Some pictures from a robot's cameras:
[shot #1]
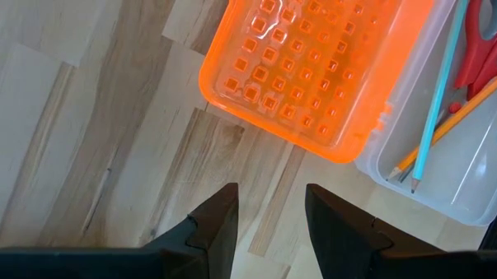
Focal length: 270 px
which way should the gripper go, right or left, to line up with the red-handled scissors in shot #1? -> right
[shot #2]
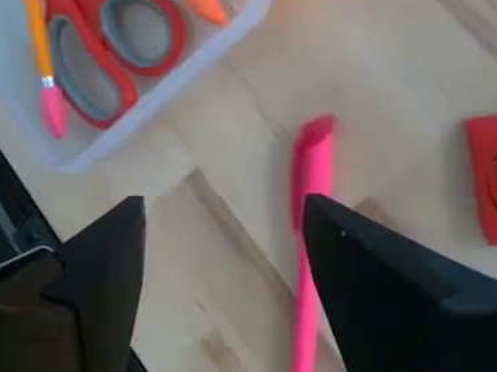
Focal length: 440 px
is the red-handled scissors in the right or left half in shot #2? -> left
